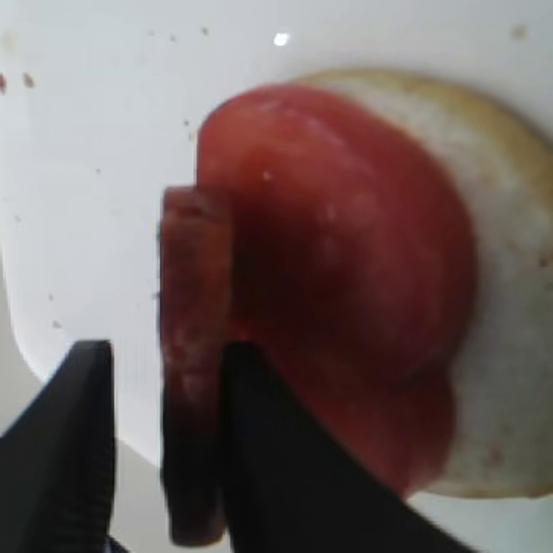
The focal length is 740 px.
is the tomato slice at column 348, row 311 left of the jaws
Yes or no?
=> No
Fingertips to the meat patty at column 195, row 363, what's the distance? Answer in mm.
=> 22 mm
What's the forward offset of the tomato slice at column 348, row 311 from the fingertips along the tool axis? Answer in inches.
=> 0.3 in
